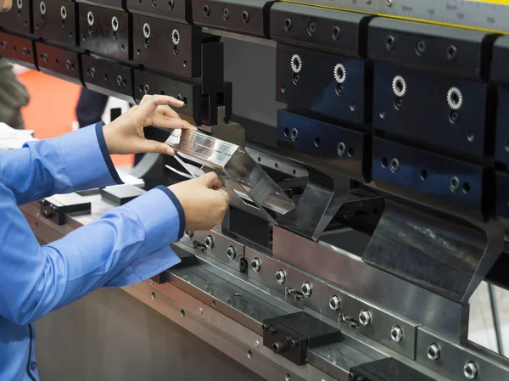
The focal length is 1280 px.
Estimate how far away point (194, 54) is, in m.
2.587
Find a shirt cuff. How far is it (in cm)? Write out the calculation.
Position in the image: (159, 218)
Edge pixels: (150, 190), (167, 244)
Apparent size = sqrt((167 - 150)^2 + (244 - 190)^2) = 57 px
Actual size ≈ 10.1 cm
Distance from the camera = focal length * actual size / apparent size = 1280 * 10.1 / 57 = 226.8 cm
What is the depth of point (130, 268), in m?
2.324
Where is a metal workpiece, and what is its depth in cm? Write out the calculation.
Position in the image: (233, 172)
Edge pixels: (176, 130), (286, 211)
Apparent size = sqrt((286 - 176)^2 + (211 - 130)^2) = 137 px
Actual size ≈ 26.4 cm
Distance from the camera = focal length * actual size / apparent size = 1280 * 26.4 / 137 = 246.7 cm
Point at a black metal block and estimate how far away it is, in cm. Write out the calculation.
Position in the image: (430, 47)
Edge pixels: (368, 36), (490, 57)
Apparent size = sqrt((490 - 368)^2 + (57 - 36)^2) = 124 px
Actual size ≈ 19.5 cm
Distance from the camera = focal length * actual size / apparent size = 1280 * 19.5 / 124 = 201.3 cm
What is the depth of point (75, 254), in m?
2.200
